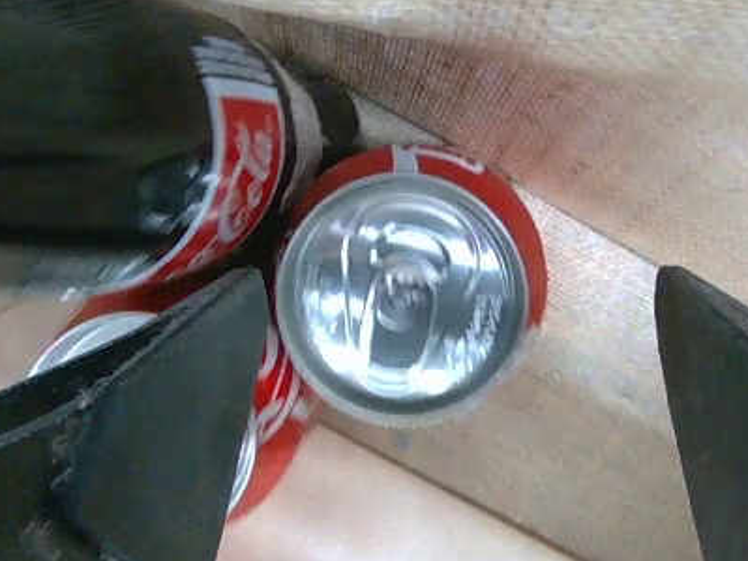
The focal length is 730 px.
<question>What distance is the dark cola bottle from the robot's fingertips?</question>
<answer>7.6 centimeters.</answer>
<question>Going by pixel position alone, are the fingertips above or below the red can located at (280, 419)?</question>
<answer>Above.</answer>
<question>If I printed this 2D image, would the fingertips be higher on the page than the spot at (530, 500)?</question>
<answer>Yes.</answer>
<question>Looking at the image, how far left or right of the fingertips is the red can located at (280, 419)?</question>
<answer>4.1 centimeters to the left.</answer>
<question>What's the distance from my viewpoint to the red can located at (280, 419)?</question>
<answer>16.8 centimeters.</answer>
